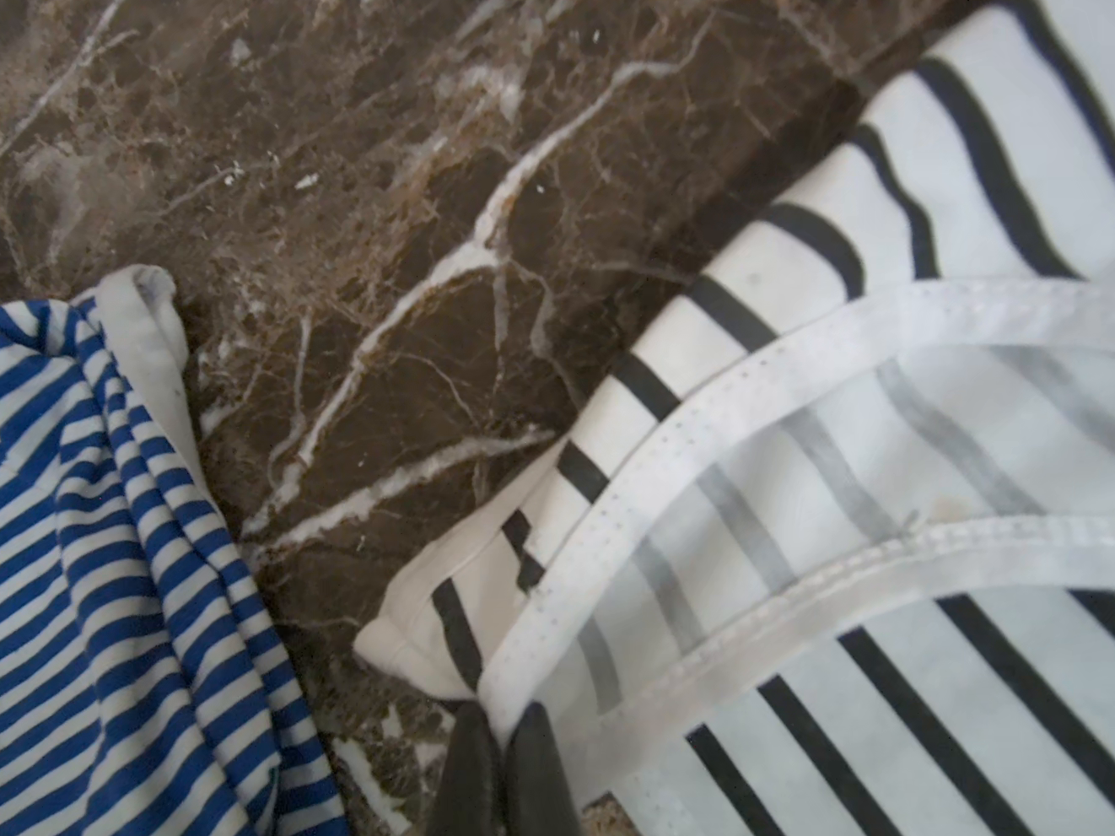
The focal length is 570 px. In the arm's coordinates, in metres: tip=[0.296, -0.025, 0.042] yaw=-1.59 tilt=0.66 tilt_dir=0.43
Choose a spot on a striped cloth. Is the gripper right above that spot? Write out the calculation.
Striped cloth: at (3, 716)
Going straight down, the gripper lands at: (550, 668)
Error right in the picture ≈ -0.149 m
Error up in the picture ≈ -0.020 m
Picture right, in the arm's axes = (cos(yaw), sin(yaw)) = (cos(-1.59), sin(-1.59)) = (-0.019, -1.000)
Picture up, in the arm's axes = (-sin(yaw), cos(yaw)) = (1.000, -0.019)
Move = error right × picture right + error up × picture up = -0.149 × (-0.019, -1.000) + (-0.020) × (1.000, -0.019) = (-0.017, 0.149) m
Goal = tip + move = (0.296, -0.025) + (-0.017, 0.149) = (0.279, 0.124) m
Distance to move = √((-0.017)² + 0.149²) = 0.150 m
Lined up (within 0.02 m)? 0.150 ≥ 0.02, so no
